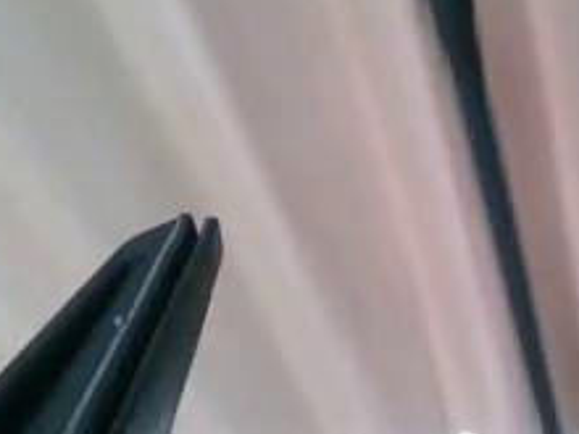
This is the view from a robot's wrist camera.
How far away from the viewer does pixel (364,43) sit? Answer in centimetres.
=> It's about 76.0 cm away.
Which is nearer to the camera, would you say: pixel (75,264) or pixel (519,11)?
=> Pixel (519,11), it seems.
Depth reading at pixel (401,238)? Answer in centimetres.
=> Somewhere near 92.2 cm.
If I drew a straight line from pixel (75,264) to pixel (372,259), how long would it be? Answer in centimetres.
=> approx 33.7 cm
